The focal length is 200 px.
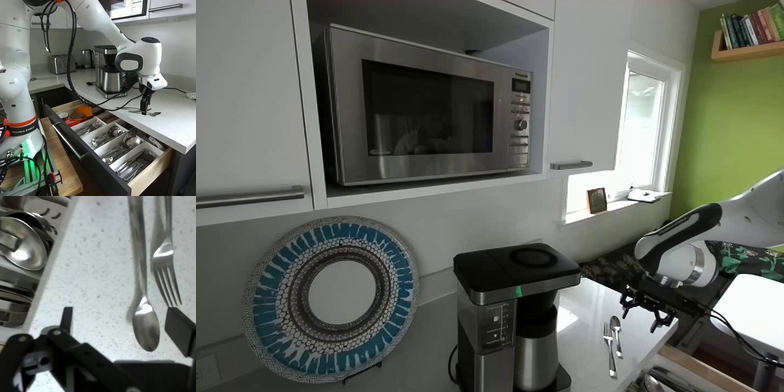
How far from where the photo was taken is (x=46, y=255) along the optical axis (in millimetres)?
280

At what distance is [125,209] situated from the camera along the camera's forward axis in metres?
0.19

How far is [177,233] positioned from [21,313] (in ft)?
0.90

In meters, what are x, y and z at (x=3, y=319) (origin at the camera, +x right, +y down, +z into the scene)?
(-0.166, 0.045, 0.338)

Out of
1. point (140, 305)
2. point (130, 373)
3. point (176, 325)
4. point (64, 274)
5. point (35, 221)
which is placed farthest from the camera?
point (35, 221)

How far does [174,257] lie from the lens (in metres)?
0.23

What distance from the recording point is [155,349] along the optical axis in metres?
0.27

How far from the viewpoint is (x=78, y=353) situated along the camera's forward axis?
3.60 inches

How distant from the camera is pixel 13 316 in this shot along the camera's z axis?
34.3 centimetres

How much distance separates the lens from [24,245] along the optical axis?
0.28 metres

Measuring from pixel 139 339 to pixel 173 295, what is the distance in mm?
65

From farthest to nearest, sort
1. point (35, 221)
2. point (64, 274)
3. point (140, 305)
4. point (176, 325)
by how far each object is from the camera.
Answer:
point (35, 221), point (140, 305), point (64, 274), point (176, 325)

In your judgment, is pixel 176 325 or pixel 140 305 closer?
pixel 176 325

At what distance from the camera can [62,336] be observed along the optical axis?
0.372ft

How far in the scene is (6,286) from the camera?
12.72 inches

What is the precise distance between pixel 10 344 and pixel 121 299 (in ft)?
0.47

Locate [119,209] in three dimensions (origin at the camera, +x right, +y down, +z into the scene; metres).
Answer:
(0.020, -0.079, 0.191)

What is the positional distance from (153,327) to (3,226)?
0.811ft

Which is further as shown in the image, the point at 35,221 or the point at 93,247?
the point at 35,221

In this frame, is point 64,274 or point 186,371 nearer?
point 186,371

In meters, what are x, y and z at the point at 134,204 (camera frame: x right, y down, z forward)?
(0.035, -0.085, 0.195)

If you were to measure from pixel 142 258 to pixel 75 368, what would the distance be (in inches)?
6.11

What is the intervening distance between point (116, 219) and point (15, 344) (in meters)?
0.15
